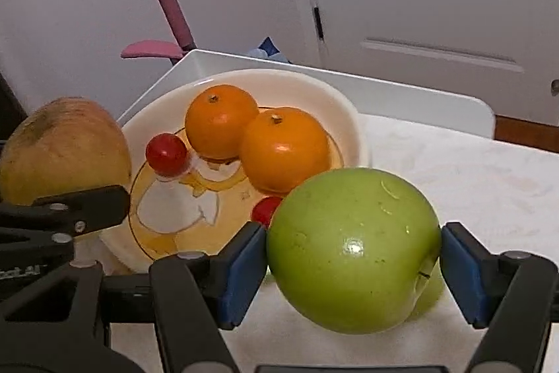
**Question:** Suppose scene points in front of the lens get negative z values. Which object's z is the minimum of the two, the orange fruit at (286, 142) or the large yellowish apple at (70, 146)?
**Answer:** the orange fruit

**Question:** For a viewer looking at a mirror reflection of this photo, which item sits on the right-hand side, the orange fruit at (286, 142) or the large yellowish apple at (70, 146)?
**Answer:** the large yellowish apple

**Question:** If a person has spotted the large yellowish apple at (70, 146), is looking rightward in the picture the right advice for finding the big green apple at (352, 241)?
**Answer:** yes

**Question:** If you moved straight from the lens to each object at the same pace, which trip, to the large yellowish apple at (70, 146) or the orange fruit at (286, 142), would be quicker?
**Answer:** the large yellowish apple

